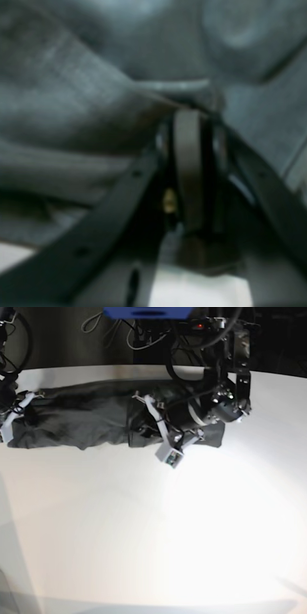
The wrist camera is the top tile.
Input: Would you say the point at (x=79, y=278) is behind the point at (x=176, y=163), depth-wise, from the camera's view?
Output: no
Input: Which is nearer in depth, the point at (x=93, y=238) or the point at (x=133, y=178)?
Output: the point at (x=93, y=238)
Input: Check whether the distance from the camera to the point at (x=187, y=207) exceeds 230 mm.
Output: no
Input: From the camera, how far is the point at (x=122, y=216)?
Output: around 70 mm
